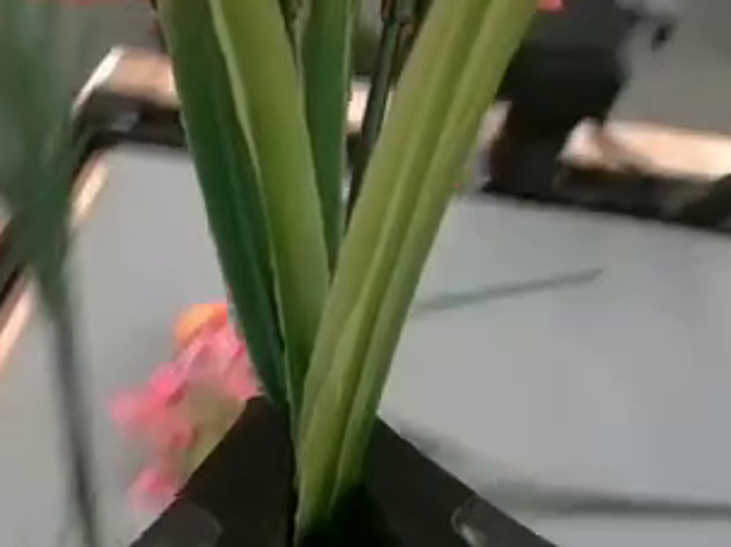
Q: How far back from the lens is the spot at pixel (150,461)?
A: About 0.394 m from the camera.
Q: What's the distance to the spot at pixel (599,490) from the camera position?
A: Roughly 0.465 m.
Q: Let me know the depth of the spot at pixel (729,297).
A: Close to 0.631 m.
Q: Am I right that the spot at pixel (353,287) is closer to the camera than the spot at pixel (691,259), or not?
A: Yes.
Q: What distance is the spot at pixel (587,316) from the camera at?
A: Approximately 0.583 m.
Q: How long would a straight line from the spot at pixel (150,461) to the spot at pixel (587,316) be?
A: About 0.332 m apart.
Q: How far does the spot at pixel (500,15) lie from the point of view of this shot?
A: About 0.080 m from the camera.
